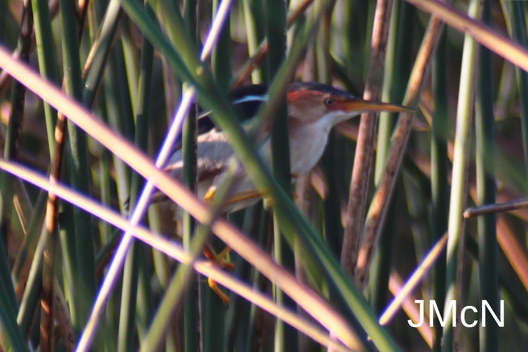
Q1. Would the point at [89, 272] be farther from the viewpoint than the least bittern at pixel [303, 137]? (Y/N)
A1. N

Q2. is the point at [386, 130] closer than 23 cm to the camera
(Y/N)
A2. N

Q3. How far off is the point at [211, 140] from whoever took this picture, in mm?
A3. 613 mm

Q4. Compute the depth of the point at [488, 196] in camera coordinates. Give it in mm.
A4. 526 mm

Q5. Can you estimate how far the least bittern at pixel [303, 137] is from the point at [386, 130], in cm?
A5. 10.5 cm

